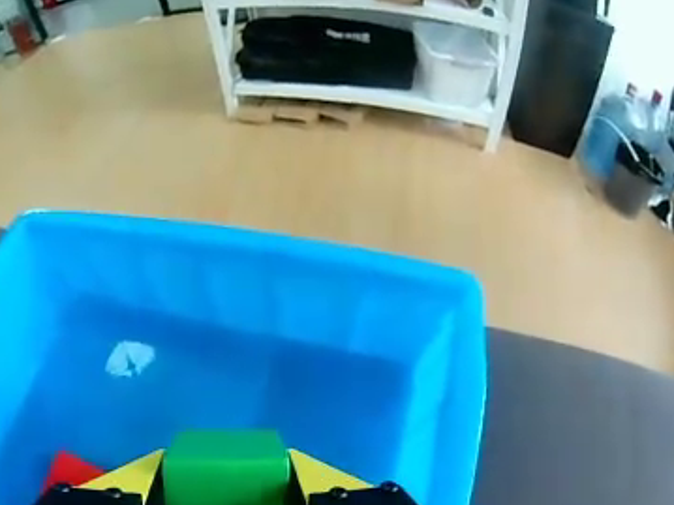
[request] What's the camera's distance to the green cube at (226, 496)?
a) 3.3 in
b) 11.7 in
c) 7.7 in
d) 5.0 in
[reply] a
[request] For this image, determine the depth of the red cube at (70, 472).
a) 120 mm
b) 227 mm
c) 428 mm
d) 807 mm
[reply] a
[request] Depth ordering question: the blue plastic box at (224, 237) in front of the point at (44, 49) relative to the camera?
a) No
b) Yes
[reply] b
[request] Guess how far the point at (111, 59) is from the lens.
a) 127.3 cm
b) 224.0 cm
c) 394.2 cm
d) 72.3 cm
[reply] b
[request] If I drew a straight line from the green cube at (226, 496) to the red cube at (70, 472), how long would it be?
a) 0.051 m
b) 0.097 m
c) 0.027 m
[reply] b
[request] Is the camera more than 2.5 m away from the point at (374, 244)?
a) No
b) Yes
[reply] a
